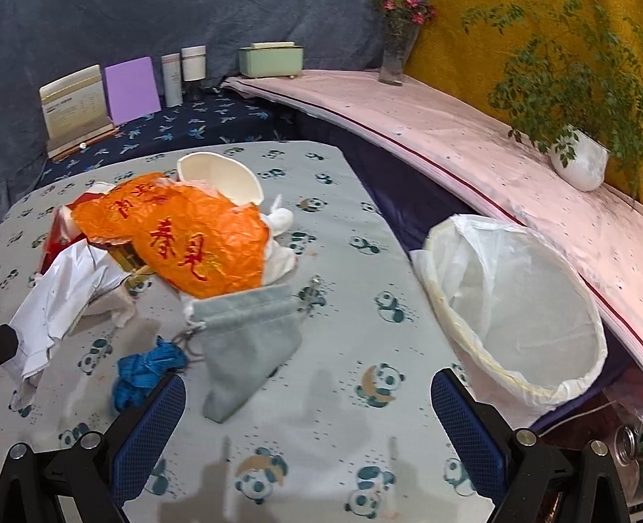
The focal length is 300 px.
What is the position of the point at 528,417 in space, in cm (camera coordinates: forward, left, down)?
(21.9, -20.7, 14.7)

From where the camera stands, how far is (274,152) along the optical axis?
47.1 centimetres

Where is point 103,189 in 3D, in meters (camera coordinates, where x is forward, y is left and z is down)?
(0.317, 0.283, -0.103)

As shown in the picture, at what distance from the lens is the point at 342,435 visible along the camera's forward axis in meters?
0.173

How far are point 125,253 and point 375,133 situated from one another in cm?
44.6

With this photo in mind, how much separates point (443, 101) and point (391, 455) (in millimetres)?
1077

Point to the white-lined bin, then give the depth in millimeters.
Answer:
(524, 314), 378 millimeters

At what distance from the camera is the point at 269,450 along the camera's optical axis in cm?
16.2

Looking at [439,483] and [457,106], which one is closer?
[439,483]

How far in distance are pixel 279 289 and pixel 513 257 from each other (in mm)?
340

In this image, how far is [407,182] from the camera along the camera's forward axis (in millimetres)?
652

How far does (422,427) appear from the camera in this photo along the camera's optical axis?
0.582 ft

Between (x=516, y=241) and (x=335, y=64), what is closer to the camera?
(x=516, y=241)

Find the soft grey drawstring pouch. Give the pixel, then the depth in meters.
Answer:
[250, 344], 0.188 meters

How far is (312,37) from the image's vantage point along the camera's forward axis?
36.91 inches

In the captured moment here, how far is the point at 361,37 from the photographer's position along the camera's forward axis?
100.7 cm

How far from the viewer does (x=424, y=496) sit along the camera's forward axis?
142 millimetres

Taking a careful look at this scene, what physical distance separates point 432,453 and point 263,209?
29.5 cm

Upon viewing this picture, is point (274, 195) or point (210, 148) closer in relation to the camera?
point (274, 195)
